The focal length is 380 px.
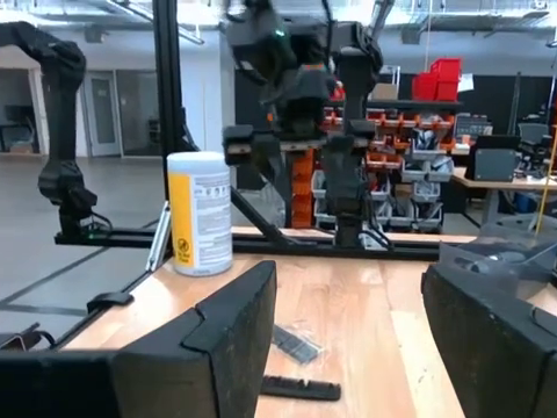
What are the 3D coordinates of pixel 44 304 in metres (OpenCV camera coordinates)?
(-1.496, 0.616, 2.535)

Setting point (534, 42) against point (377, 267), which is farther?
point (534, 42)

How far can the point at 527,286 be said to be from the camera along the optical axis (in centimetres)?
55.8

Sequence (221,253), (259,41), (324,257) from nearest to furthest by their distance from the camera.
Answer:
(259,41), (221,253), (324,257)

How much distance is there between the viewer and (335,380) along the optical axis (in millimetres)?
410

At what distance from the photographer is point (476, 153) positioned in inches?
83.69

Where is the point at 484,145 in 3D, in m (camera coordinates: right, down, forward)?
(1.218, -0.375, 2.110)

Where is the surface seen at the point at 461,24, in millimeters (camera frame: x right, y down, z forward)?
(2315, -2336, 4540)

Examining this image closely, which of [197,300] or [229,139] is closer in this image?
[229,139]

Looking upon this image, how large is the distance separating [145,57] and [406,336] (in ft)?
19.08

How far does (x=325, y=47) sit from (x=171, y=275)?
469 millimetres

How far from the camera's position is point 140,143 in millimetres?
5715

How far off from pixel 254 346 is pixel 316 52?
0.47m

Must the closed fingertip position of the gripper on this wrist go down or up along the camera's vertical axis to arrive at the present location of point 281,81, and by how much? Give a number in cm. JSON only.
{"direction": "up", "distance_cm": 16.8}

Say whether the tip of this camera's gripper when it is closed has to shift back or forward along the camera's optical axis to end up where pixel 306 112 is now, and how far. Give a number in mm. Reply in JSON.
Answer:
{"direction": "forward", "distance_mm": 328}

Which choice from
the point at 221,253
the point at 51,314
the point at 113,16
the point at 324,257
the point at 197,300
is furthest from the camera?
the point at 113,16

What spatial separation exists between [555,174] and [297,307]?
2624mm

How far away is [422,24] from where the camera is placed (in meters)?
4.60

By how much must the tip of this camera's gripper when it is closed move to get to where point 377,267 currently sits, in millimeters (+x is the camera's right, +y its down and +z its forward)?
(174, 96, 611)

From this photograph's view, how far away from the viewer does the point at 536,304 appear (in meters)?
0.56

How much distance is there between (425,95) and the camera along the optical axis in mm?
2271

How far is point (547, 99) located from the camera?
4431 millimetres

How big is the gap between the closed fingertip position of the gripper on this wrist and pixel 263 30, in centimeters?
37.3

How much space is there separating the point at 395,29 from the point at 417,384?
16.709 feet

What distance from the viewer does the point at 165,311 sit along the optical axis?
1.868ft

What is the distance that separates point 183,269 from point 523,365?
675mm

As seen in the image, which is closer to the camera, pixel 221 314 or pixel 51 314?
pixel 221 314
